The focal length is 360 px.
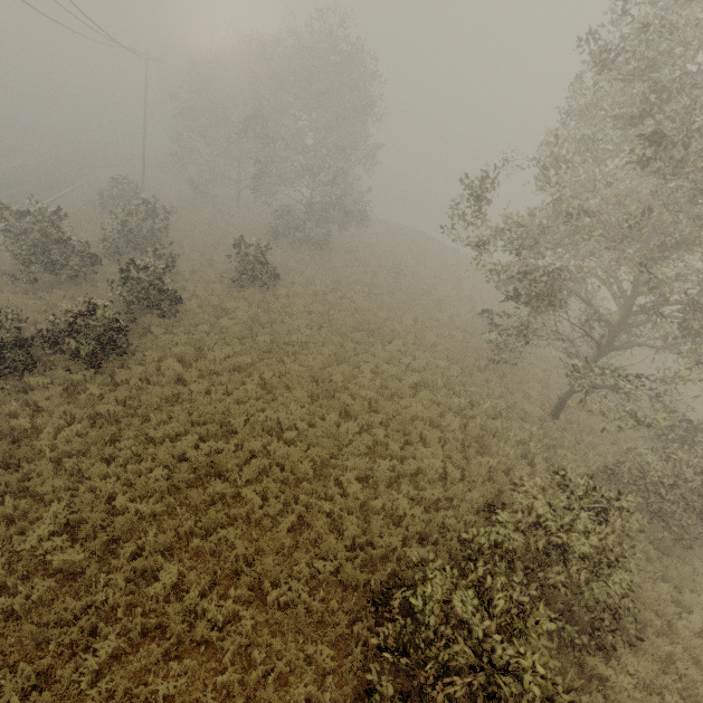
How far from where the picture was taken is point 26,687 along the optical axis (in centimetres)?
536

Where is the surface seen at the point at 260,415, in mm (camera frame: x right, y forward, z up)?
(-2808, 11079, -1984)

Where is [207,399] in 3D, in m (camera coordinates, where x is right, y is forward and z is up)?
(-4.62, 11.45, -1.55)

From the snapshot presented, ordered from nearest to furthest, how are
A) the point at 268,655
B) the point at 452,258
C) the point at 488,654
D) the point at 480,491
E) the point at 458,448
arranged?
1. the point at 488,654
2. the point at 268,655
3. the point at 480,491
4. the point at 458,448
5. the point at 452,258

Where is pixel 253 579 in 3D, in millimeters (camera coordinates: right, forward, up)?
(-1960, 7100, -4551)

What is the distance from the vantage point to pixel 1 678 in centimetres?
553

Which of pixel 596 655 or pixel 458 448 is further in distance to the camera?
pixel 458 448

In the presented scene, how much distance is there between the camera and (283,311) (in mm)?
18496

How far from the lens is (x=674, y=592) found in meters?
8.51

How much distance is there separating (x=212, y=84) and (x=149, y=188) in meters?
13.4

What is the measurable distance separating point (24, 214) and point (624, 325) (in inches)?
922

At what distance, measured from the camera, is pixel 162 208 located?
2173cm

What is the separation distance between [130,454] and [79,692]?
4.82 meters

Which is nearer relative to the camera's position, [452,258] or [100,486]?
[100,486]

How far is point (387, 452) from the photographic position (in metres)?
10.7

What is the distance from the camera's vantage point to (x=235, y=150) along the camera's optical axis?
33.6m

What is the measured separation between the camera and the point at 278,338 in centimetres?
1541

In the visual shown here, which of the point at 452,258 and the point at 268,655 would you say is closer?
the point at 268,655

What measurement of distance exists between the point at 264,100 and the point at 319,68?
251 inches

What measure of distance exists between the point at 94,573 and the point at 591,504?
10132 mm

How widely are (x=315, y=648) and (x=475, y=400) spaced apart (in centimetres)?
1028

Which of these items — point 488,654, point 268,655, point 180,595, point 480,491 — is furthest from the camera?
point 480,491

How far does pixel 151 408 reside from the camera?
1075cm
